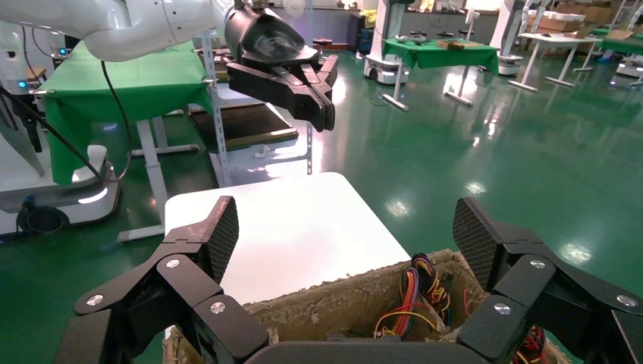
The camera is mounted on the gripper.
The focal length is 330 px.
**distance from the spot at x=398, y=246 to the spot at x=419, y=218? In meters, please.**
Around 1.22 meters, point to point.

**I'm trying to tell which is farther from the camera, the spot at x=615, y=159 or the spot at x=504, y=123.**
The spot at x=504, y=123 is farther.

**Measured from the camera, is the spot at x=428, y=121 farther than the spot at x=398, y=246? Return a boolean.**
true

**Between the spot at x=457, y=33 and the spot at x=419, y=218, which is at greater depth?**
The more distant is the spot at x=457, y=33.

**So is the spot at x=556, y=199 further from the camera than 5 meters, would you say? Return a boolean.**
false

